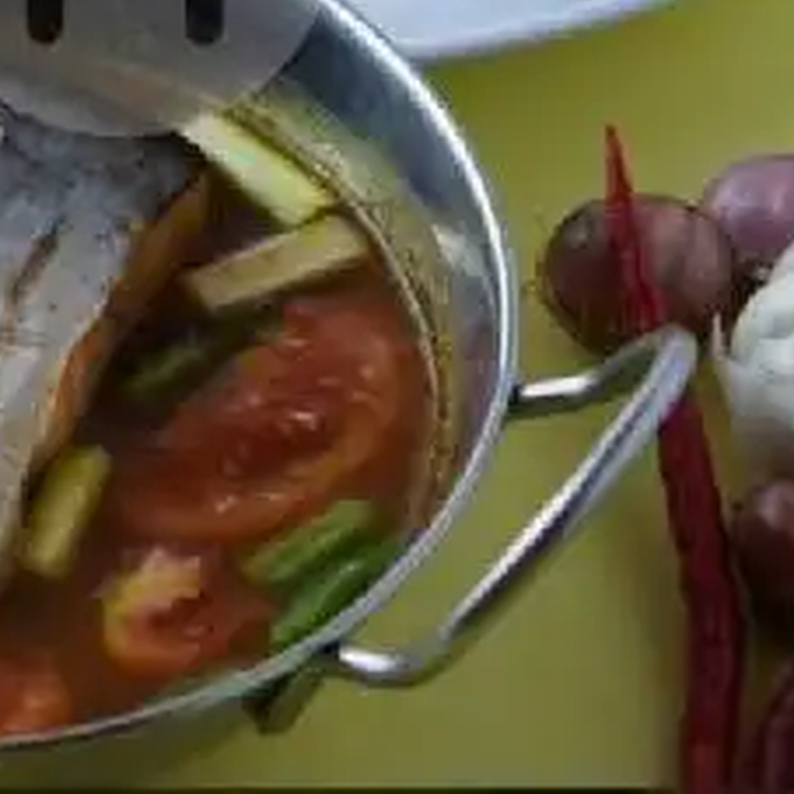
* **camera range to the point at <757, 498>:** 66.4 centimetres
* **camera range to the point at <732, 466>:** 68.3 centimetres
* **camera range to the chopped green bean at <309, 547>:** 63.0 centimetres
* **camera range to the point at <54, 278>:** 64.7 centimetres
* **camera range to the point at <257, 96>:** 68.5 centimetres
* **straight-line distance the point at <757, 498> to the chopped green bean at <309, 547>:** 7.2 centimetres
